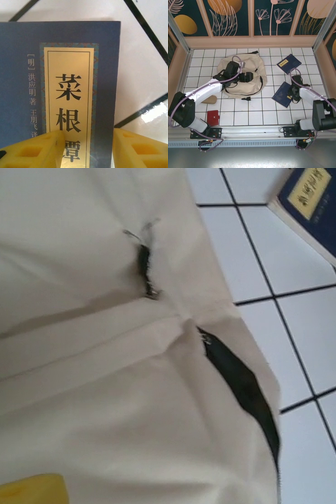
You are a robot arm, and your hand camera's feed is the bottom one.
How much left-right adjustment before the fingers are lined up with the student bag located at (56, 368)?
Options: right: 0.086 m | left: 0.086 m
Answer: left: 0.086 m
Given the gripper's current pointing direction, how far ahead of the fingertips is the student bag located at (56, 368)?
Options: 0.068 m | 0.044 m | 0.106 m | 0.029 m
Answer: 0.106 m
